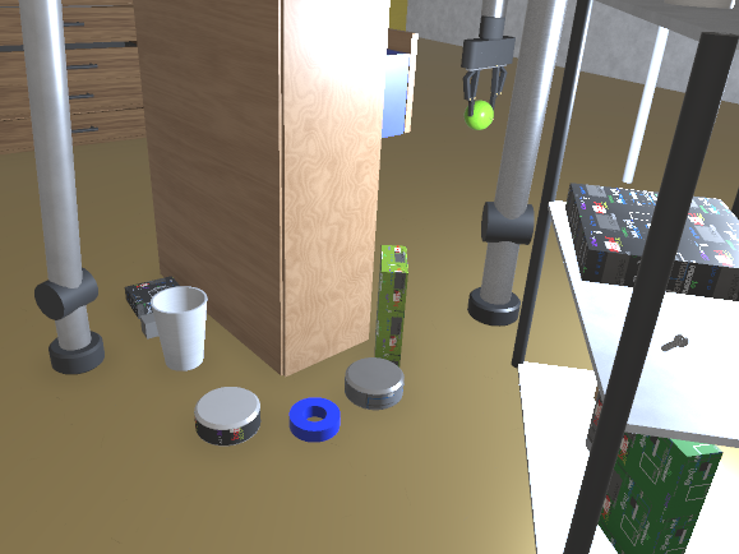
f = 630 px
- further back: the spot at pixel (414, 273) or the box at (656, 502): the spot at pixel (414, 273)
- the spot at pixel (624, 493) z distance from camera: 67.9cm
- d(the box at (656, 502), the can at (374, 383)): 38.5cm
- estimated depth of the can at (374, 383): 89.4cm
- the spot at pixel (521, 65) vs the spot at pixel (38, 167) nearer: the spot at pixel (38, 167)
